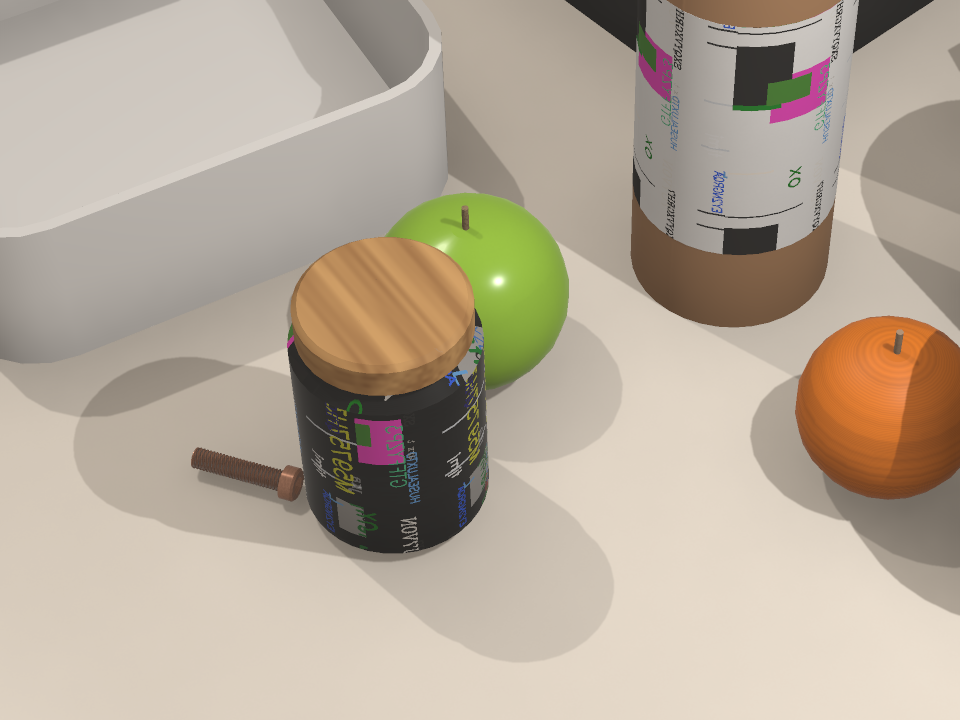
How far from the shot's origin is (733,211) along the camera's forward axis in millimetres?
888

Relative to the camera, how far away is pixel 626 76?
102.6 cm

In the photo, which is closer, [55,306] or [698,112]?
[698,112]

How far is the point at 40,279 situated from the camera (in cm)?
89.9

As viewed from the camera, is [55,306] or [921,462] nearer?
[921,462]

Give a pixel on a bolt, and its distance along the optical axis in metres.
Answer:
(251, 472), 0.884 metres

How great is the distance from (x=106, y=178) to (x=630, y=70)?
220 mm

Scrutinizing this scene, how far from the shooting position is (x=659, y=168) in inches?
35.09

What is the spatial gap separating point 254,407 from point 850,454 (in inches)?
8.71

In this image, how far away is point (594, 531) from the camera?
34.42 inches

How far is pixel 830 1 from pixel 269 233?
23.8 centimetres

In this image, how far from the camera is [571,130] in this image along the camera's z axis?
100.6cm

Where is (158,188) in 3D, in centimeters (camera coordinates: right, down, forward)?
(-11.6, -6.2, 89.4)

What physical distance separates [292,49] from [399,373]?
283 millimetres

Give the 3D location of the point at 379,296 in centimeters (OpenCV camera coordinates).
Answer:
(-3.3, -2.1, 81.3)

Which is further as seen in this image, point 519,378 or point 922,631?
point 519,378

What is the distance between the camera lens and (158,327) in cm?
94.2

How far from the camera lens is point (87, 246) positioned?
89.7 centimetres
